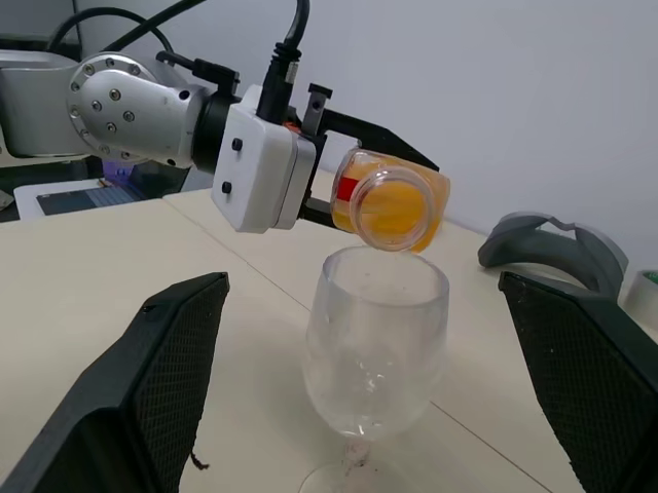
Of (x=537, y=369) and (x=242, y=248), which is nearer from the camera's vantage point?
(x=537, y=369)

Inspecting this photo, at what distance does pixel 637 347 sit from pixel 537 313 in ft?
0.075

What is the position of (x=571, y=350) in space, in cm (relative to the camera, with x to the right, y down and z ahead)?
(4.6, 1.9, 7.4)

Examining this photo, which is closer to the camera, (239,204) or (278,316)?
(239,204)

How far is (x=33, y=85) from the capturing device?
204 millimetres

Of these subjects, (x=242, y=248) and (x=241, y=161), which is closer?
(x=241, y=161)

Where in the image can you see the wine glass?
(375,339)

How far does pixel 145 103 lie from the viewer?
0.202 m

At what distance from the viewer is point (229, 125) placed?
179mm

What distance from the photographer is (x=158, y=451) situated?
0.064 m

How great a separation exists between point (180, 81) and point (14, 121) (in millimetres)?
91

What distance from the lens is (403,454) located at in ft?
0.936

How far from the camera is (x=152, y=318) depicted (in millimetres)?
72

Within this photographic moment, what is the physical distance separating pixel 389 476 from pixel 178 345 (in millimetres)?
250

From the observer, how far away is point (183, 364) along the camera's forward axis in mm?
73

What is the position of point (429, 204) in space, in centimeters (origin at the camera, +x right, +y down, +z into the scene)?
(4.7, -2.0, 18.1)

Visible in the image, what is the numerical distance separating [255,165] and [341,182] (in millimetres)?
53

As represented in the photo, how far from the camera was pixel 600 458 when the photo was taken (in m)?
0.066
